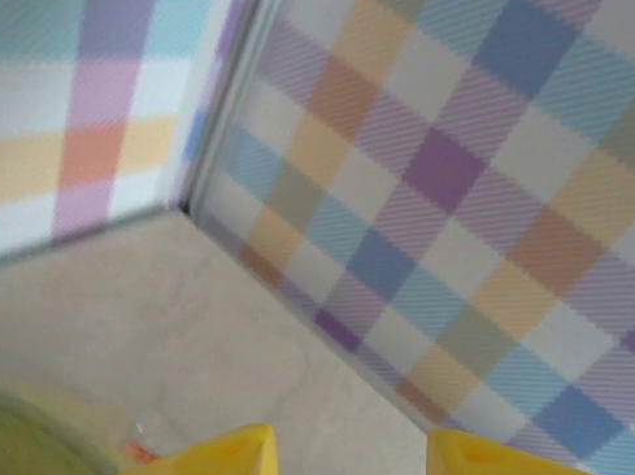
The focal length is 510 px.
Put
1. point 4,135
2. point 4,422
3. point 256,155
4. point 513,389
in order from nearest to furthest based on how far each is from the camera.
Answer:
point 4,422, point 4,135, point 513,389, point 256,155

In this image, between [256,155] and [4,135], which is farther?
[256,155]

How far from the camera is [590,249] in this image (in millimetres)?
595

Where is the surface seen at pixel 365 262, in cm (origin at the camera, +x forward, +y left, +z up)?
(77.4, -7.4, -3.9)

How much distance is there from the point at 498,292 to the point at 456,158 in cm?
18.9

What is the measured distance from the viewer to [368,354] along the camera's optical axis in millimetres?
823

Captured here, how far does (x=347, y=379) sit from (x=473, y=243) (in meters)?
0.262

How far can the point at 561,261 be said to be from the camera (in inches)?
24.32

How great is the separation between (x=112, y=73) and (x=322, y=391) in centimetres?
47.6

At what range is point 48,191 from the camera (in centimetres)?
65.1

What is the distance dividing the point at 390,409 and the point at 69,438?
544 mm

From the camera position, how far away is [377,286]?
30.58 inches

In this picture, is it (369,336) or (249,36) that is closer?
(249,36)

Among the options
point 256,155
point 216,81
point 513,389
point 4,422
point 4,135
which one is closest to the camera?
point 4,422

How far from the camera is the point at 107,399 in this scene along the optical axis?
557mm

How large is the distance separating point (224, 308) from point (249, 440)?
2.185 feet

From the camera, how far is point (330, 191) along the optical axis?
772 millimetres

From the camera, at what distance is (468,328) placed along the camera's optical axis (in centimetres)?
71.4

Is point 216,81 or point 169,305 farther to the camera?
point 216,81

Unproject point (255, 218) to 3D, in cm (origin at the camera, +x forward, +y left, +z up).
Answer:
(86.7, 10.3, 3.1)

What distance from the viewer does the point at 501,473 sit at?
6.8 centimetres

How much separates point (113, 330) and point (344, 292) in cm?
34.5

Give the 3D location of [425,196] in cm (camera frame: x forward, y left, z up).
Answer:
(69.3, -14.8, 5.5)
